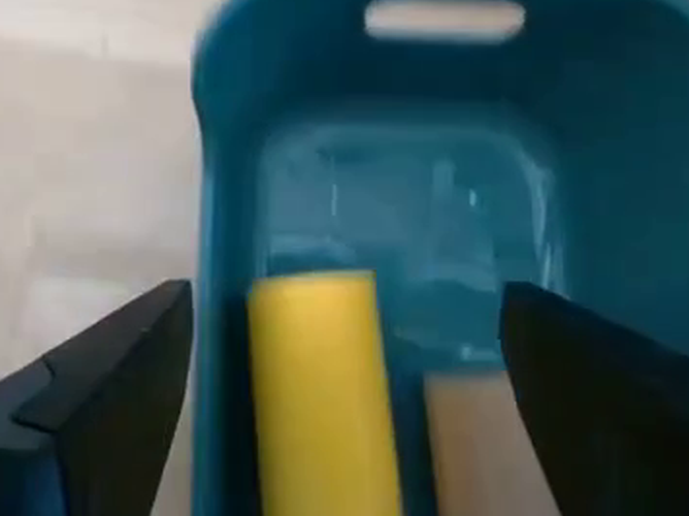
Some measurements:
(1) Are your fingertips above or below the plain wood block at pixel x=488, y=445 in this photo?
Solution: above
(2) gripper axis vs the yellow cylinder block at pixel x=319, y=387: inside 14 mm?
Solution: no
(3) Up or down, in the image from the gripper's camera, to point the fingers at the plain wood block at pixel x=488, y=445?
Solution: down
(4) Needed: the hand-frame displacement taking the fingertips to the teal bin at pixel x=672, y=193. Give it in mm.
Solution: 70 mm right, 10 mm up and 27 mm forward
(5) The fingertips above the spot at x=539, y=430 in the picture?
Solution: yes
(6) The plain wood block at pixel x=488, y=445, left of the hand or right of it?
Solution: right
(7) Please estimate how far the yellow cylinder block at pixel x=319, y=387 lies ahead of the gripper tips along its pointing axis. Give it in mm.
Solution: about 9 mm
